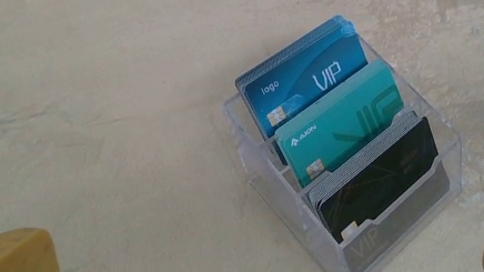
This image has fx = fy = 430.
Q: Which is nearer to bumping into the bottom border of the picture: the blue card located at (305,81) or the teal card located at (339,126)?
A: The teal card
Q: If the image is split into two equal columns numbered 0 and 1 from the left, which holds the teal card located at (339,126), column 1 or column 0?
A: Column 1
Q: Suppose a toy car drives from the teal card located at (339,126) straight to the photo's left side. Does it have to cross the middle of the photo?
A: Yes
